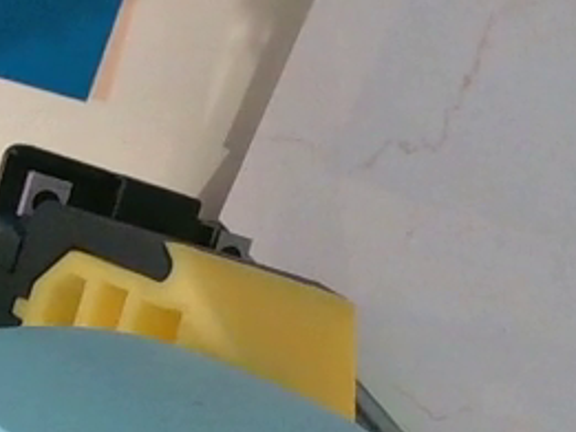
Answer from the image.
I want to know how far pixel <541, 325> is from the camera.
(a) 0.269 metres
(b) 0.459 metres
(b)
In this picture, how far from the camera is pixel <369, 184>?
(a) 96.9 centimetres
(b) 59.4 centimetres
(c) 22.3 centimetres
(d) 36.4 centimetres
(b)
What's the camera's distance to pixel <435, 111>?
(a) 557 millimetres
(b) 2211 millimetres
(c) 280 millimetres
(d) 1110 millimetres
(a)
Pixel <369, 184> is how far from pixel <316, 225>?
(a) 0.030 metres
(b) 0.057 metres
(b)
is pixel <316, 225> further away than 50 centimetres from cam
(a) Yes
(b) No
(a)
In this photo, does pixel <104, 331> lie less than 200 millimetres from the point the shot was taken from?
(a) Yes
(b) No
(a)
